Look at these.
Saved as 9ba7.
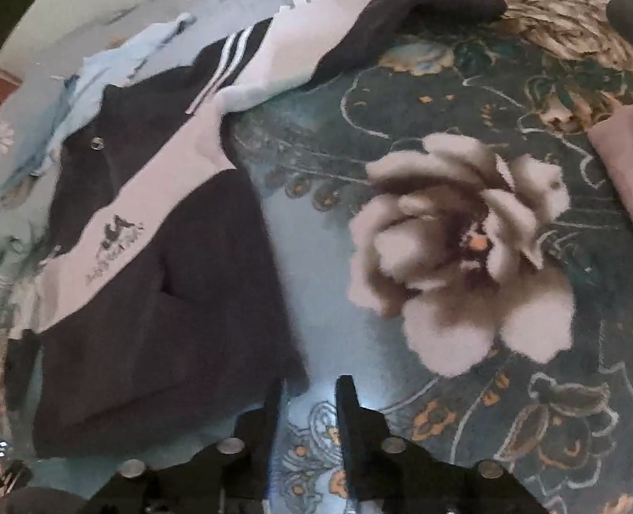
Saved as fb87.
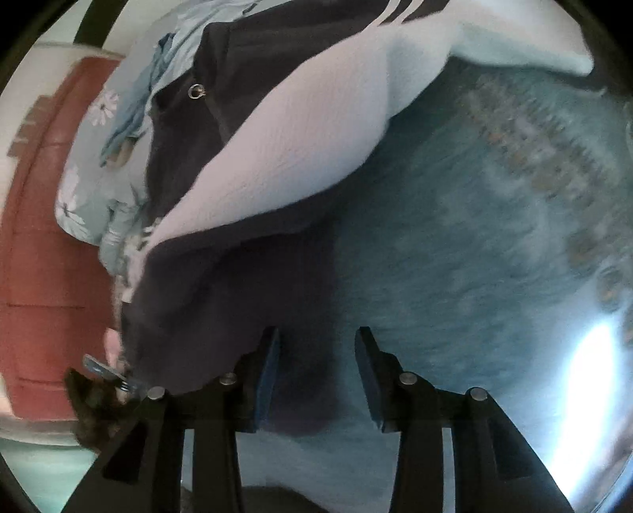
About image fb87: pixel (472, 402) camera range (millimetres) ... 65
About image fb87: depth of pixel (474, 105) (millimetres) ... 99
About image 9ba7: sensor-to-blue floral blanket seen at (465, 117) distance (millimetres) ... 203
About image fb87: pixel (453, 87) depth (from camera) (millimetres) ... 106
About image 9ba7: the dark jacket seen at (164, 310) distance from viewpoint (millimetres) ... 242
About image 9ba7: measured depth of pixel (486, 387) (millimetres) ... 144
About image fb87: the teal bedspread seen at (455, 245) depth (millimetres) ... 111
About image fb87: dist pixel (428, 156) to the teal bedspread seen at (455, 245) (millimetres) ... 55
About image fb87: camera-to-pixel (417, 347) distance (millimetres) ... 119
